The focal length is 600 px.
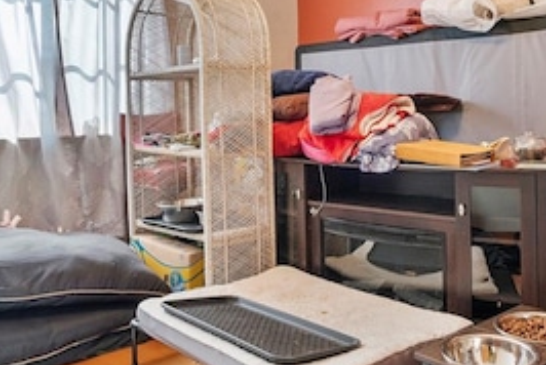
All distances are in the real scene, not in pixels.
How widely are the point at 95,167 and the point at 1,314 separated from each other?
44.9 inches

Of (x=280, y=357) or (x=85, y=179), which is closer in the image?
(x=280, y=357)

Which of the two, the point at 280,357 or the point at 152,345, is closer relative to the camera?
the point at 280,357

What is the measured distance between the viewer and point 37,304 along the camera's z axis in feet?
8.37

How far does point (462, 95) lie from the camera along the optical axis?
302 centimetres

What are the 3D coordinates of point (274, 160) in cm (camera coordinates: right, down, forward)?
(1, -12, 297)

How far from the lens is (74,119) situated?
3.39 metres

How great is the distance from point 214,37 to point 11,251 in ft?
4.08

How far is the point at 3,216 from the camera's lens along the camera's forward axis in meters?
3.22

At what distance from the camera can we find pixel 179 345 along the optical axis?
7.16 ft

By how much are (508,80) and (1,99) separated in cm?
256

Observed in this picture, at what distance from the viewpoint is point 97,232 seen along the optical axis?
3.53m

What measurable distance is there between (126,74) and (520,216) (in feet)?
7.03

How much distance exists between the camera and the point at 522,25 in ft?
9.04

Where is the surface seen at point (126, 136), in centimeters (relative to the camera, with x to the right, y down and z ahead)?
(-81, -27, 337)

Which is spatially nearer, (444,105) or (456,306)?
(456,306)

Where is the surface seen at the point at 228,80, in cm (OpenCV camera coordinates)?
(-20, -47, 273)

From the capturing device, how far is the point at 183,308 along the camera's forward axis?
2345 millimetres

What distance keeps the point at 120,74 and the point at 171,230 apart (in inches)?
40.4

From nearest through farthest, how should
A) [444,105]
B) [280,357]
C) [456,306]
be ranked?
1. [280,357]
2. [456,306]
3. [444,105]

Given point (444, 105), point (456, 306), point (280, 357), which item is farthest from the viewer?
point (444, 105)

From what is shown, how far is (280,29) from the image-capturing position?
14.6 ft

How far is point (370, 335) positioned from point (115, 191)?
2.01 metres
